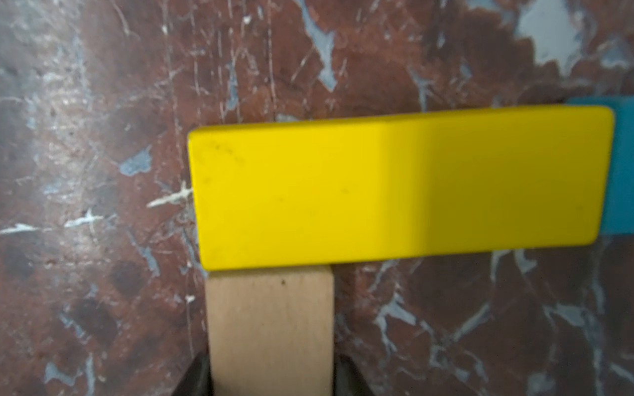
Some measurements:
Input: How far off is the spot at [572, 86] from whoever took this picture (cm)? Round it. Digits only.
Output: 9
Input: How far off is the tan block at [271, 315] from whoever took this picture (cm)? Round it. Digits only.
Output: 8
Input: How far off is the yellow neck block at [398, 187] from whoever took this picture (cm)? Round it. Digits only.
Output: 8
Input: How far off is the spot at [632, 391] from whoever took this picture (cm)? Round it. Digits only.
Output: 12
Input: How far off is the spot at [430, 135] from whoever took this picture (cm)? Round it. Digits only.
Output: 8
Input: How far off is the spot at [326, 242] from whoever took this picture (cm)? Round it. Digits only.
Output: 8
